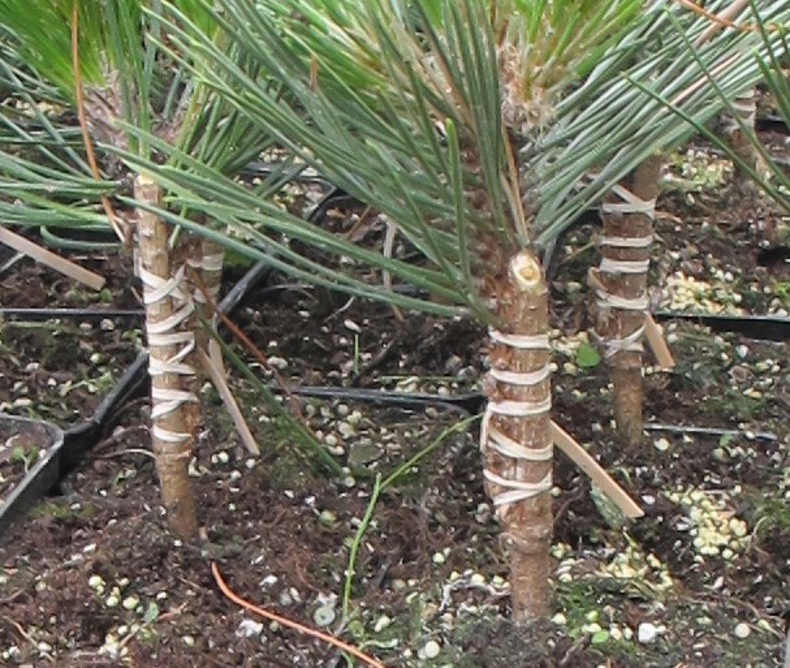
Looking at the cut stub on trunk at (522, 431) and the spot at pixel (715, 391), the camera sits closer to the cut stub on trunk at (522, 431).
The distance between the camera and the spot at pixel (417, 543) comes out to 48.8 centimetres.
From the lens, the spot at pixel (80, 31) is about 43.8 centimetres away.
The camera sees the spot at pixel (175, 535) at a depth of 48.7 centimetres.
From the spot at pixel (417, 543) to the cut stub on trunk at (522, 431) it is 9.2 centimetres.
